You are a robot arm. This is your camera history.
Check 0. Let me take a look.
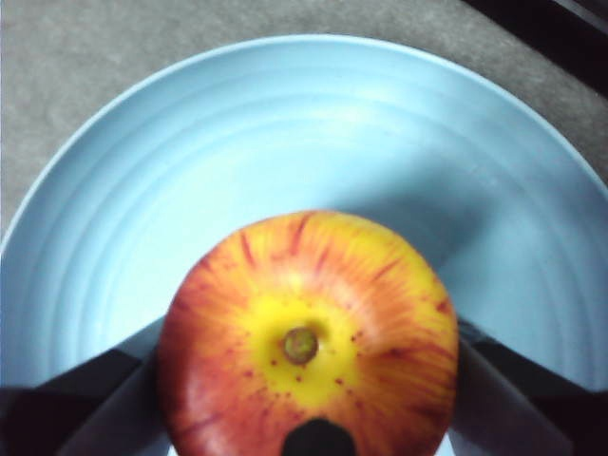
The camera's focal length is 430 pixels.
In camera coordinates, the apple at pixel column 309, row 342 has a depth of 0.078 m.
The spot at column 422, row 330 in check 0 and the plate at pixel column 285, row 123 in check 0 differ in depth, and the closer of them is the spot at column 422, row 330 in check 0.
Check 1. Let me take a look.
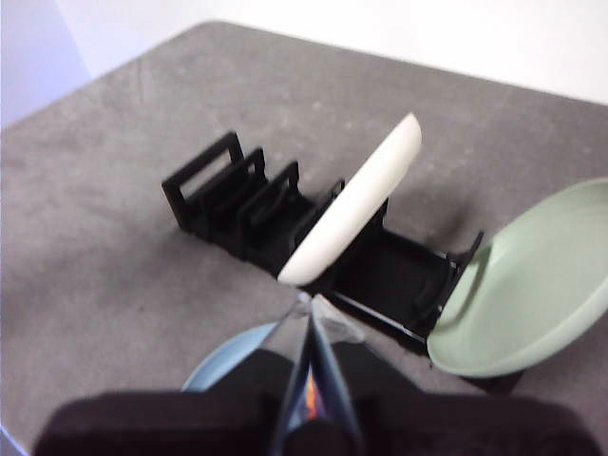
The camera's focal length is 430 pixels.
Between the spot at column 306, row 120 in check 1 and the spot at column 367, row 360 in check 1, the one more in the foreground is the spot at column 367, row 360 in check 1.
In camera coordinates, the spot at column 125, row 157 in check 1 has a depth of 0.639 m.
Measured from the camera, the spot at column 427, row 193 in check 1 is 0.548 m away.
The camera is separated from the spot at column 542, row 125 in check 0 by 0.122 m.
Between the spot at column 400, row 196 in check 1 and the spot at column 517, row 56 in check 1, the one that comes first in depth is the spot at column 400, row 196 in check 1.
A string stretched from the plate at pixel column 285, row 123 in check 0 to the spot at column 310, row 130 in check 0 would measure 0.009 m.
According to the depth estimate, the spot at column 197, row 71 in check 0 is 0.130 m from the camera.
